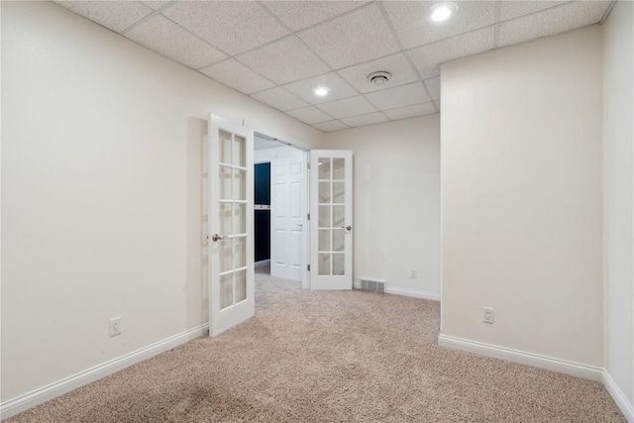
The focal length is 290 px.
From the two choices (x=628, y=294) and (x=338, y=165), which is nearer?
(x=628, y=294)

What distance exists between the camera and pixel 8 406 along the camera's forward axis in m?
1.61

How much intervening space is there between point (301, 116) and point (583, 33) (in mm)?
2810

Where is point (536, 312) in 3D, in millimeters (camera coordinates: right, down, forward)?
(1620, 746, 2172)

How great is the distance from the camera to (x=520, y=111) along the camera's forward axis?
223cm

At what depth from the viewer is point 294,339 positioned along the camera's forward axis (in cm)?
264

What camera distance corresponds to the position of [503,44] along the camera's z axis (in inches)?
88.1

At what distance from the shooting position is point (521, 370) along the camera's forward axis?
6.92ft

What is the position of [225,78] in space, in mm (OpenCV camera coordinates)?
(-879, -1274, 2824)

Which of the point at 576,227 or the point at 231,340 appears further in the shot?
the point at 231,340

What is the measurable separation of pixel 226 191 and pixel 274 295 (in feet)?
5.71

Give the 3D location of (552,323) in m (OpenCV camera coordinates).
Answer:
(1.70, 0.81, 2.12)

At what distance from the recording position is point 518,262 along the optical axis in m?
2.23

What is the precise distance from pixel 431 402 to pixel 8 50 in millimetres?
3144

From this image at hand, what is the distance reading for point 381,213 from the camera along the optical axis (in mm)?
4246

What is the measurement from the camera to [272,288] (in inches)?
172

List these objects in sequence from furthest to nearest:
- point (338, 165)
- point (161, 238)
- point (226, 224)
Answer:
point (338, 165)
point (226, 224)
point (161, 238)

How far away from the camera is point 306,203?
14.7ft

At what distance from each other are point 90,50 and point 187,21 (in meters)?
0.68

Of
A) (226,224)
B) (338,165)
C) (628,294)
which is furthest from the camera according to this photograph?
(338,165)

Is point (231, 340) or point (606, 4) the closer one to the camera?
point (606, 4)

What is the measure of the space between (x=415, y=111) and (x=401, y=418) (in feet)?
10.8

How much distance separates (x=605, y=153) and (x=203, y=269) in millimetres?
3181
